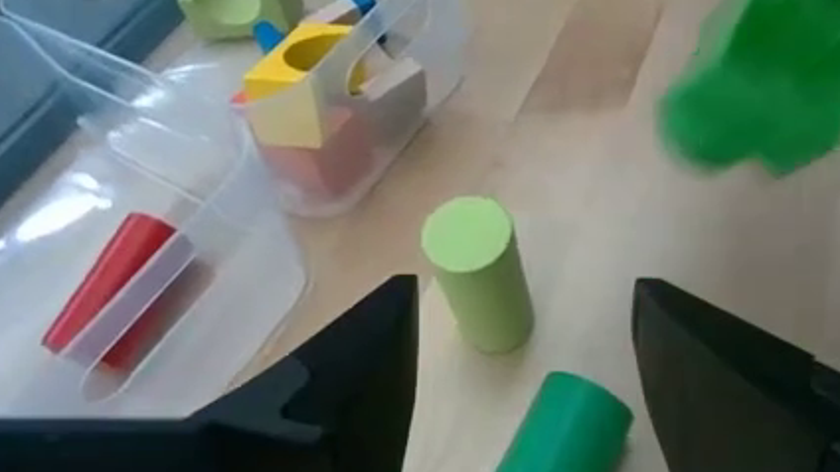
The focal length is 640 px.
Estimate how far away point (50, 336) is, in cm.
24.1
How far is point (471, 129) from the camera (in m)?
0.31
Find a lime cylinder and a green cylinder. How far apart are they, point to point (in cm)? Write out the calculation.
Lime cylinder: pixel (475, 273), depth ≈ 19.4 cm
Green cylinder: pixel (548, 457), depth ≈ 18.6 cm
Difference across the image ≈ 5.7 cm
Depth difference = 19.4 - 18.6 = 0.8 cm
Distance = sqrt(difference across the image^2 + depth difference^2) = sqrt(5.7^2 + 0.8^2) = 5.8 cm
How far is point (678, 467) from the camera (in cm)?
8.7
